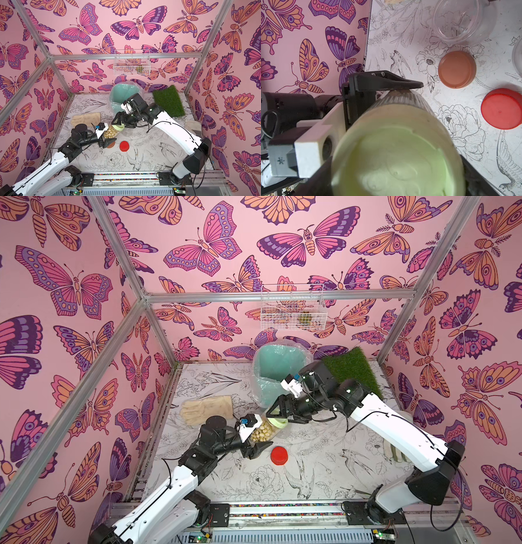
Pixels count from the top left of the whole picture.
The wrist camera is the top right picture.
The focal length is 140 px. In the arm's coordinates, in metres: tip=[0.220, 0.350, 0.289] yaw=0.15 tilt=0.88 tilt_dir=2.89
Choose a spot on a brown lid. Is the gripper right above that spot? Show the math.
Brown lid: at (456, 69)
Going straight down, the gripper lands at: (395, 164)
Offset right in the picture: about -0.080 m, ignoring height (the point only appears right of the landing spot because of the viewpoint)
Offset up in the picture: about 0.051 m
Picture right, in the arm's axes = (cos(yaw), sin(yaw)) = (cos(0.15), sin(0.15)) = (0.989, 0.149)
Picture up, in the arm's axes = (-sin(yaw), cos(yaw)) = (-0.149, 0.989)
Move = offset right * picture right + offset up * picture up = -0.080 * (0.989, 0.149) + 0.051 * (-0.149, 0.989) = (-0.087, 0.039) m
New position = tip + move = (0.220, 0.350) + (-0.087, 0.039) = (0.133, 0.389) m
Distance to move = sqrt((-0.087)^2 + 0.039^2) = 0.095 m
Lined up (within 0.02 m)? 0.095 >= 0.02, so no
